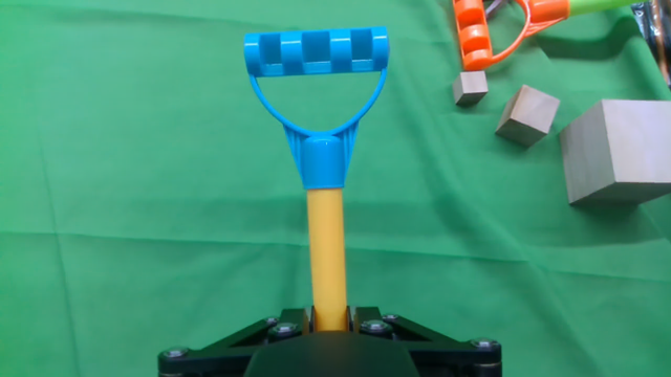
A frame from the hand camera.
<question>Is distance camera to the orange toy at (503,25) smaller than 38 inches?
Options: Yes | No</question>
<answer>Yes</answer>
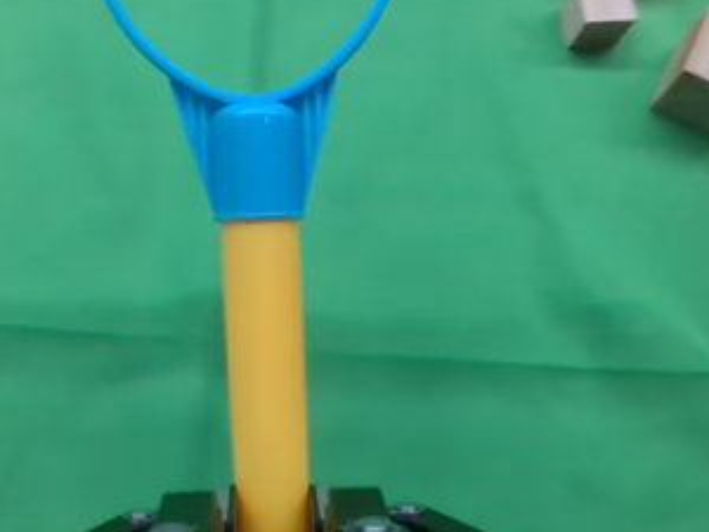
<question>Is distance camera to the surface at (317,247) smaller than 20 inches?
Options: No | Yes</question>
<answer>Yes</answer>
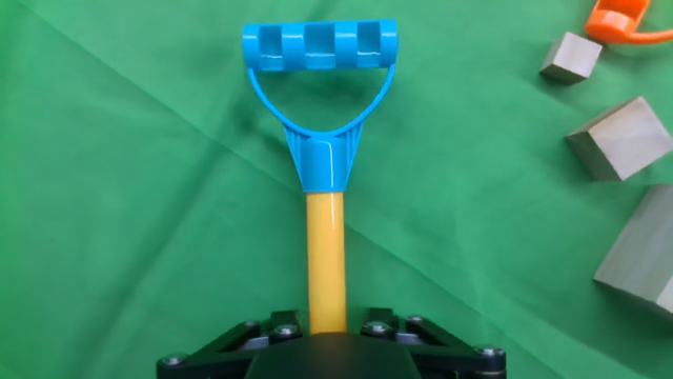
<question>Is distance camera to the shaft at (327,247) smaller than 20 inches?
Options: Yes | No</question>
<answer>Yes</answer>
